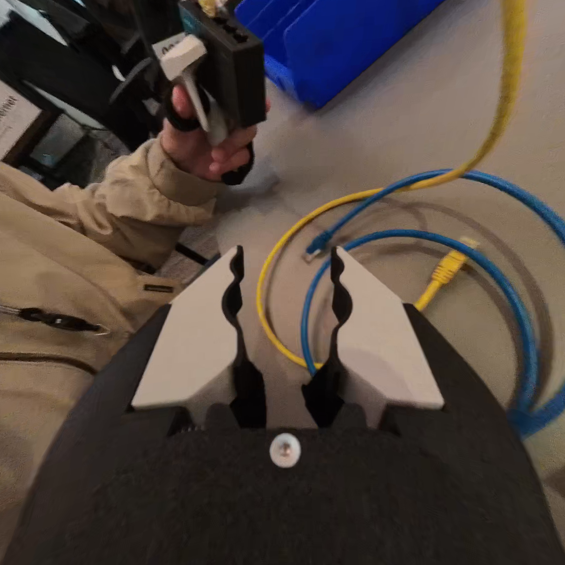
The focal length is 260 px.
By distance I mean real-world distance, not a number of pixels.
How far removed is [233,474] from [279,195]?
0.316 meters

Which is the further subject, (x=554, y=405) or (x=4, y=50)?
(x=4, y=50)

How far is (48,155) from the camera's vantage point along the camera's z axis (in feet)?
11.124

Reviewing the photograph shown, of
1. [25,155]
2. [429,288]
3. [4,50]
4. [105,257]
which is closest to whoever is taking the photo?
[429,288]

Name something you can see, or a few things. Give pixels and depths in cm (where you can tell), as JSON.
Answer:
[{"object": "switch", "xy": [242, 68], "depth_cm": 17.0}, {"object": "loose yellow plug", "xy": [450, 264], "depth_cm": 18.4}, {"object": "blue plug", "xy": [318, 245], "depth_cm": 25.3}, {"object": "blue bin", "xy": [348, 29], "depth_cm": 28.2}, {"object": "coiled blue cord", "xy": [561, 228]}]

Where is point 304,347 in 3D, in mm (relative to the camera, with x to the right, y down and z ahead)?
(19, 55, 219)

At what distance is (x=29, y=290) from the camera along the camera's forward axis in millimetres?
247

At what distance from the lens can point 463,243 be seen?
18.6cm

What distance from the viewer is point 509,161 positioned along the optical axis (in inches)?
7.81

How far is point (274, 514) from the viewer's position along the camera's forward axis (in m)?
0.043

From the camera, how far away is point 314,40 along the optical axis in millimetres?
278

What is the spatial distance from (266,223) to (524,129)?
0.838ft

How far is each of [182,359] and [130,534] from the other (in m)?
0.037

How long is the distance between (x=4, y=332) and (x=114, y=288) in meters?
0.107

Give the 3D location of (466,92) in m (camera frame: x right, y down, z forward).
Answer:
(0.183, -0.188, 0.240)

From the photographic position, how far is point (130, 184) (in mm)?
325

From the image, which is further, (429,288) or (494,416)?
(429,288)

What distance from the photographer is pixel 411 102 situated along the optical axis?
0.271 m
